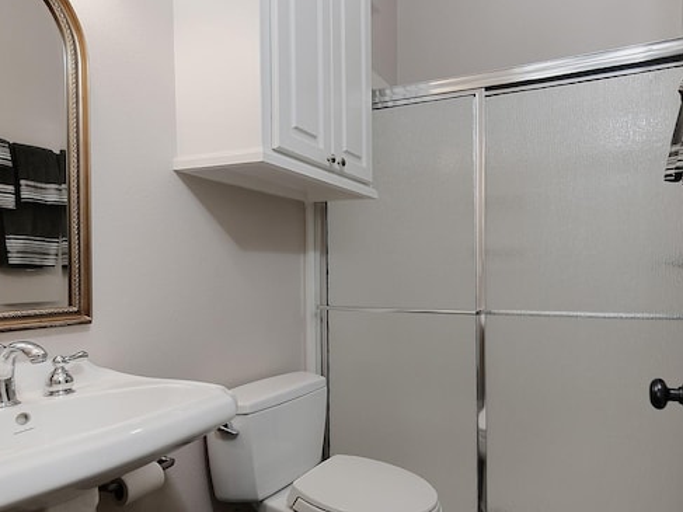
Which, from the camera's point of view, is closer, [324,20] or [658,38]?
[324,20]

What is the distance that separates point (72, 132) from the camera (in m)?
1.23

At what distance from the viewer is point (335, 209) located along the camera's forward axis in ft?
7.16

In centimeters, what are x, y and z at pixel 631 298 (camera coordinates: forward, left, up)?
(168, -99, -14)

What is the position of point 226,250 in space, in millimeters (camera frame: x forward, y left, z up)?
(1679, 373, 17)

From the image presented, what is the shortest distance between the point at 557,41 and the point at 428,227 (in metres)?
1.21

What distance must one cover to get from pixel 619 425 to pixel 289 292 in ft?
4.26

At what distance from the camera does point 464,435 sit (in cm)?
192

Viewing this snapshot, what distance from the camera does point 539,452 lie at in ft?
5.88

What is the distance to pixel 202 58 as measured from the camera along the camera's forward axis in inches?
56.9

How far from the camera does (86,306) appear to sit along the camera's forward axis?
4.07 ft

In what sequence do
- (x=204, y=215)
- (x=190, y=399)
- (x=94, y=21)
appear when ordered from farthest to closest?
(x=204, y=215) > (x=94, y=21) > (x=190, y=399)

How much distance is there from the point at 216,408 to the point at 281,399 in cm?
67

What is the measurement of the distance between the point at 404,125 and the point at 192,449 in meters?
1.43

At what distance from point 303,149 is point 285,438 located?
35.6 inches

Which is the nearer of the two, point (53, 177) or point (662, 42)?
point (53, 177)

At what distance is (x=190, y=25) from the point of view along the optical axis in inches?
57.8

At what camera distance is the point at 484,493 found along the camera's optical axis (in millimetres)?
1870

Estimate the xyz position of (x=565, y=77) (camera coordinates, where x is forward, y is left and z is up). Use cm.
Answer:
(180, -81, 64)

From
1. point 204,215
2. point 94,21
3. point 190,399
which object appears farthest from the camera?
point 204,215

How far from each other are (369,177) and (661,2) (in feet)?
5.22

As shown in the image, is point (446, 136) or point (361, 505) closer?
point (361, 505)

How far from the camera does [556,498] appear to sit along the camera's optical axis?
5.77 feet
